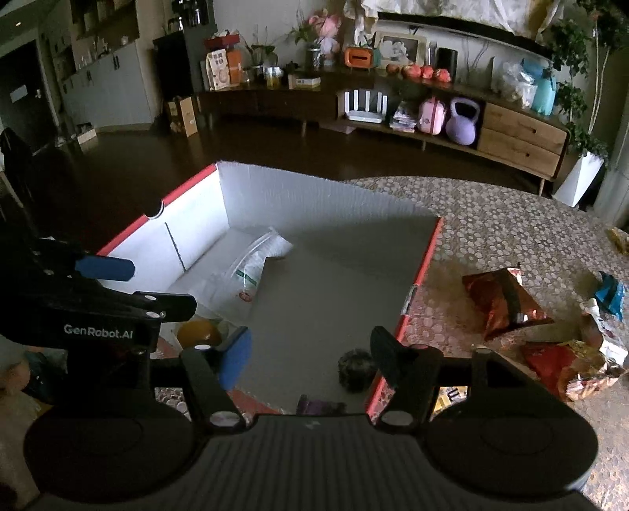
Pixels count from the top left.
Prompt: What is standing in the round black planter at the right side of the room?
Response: The planter is white and angular; it holds a green leafy plant.

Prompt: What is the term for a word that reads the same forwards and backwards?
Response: Such a word is called a palindrome.

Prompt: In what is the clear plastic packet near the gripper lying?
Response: In the white box with red edges.

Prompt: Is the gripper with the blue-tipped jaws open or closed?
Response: The gripper is open, as its two blue-tipped jaws are spread apart.

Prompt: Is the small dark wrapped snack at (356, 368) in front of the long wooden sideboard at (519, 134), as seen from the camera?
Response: Yes

